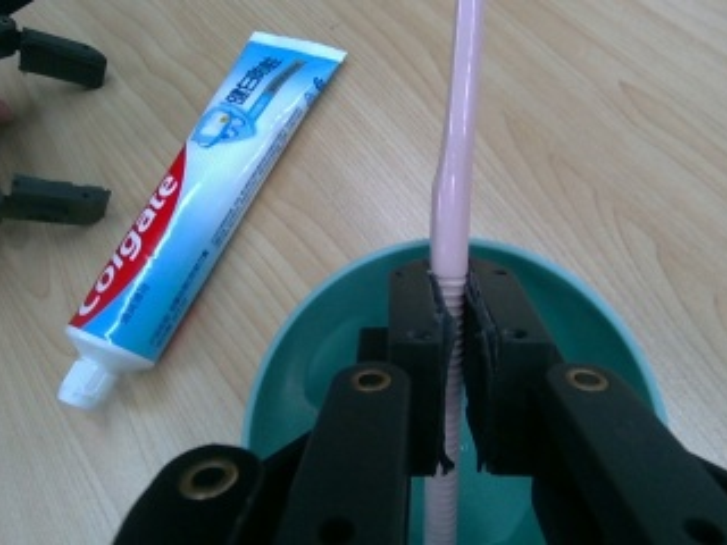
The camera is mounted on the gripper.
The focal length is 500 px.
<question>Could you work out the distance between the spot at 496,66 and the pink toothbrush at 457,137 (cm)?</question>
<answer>Approximately 18.9 cm.</answer>
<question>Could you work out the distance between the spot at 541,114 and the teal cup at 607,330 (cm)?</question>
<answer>Approximately 15.9 cm.</answer>
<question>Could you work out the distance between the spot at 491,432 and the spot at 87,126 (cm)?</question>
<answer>Approximately 31.1 cm.</answer>
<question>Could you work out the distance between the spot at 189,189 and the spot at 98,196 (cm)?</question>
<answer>Approximately 5.7 cm.</answer>
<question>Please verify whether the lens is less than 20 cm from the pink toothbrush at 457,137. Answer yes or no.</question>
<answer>Yes.</answer>
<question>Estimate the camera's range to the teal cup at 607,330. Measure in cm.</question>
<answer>Approximately 11.0 cm.</answer>
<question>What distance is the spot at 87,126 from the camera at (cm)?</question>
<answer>Approximately 30.3 cm.</answer>
